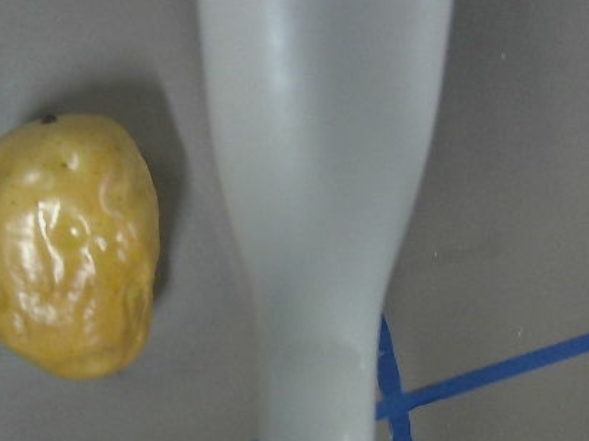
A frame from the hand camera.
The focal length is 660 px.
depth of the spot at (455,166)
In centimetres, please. About 26.6 centimetres from the camera.
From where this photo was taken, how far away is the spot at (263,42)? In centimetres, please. 11.5 centimetres from the camera.
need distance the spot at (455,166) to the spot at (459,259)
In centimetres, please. 4.0 centimetres
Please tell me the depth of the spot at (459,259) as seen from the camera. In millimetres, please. It's about 279 millimetres away.
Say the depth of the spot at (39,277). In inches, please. Roughly 7.6 inches.
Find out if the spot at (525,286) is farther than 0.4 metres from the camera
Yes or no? No.
